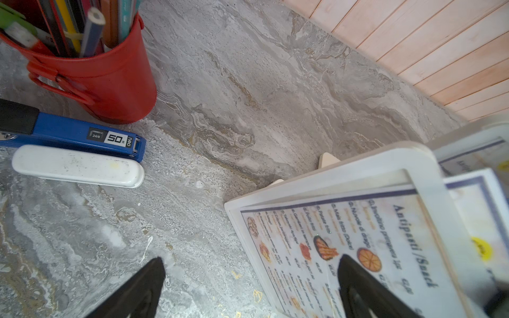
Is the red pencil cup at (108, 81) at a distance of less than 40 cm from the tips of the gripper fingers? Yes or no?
Yes
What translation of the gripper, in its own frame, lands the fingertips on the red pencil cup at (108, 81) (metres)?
It's 0.126 m left, 0.077 m up and 0.111 m forward in the gripper's frame.
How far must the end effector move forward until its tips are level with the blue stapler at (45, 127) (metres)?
Approx. 0.105 m.
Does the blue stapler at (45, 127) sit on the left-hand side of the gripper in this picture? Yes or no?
Yes
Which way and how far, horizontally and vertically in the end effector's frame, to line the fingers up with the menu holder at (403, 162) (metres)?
To line the gripper up with the menu holder at (403, 162) in its own frame, it should move 0.066 m right and 0.053 m up.
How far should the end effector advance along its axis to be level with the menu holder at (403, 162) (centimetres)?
0.6 cm more.
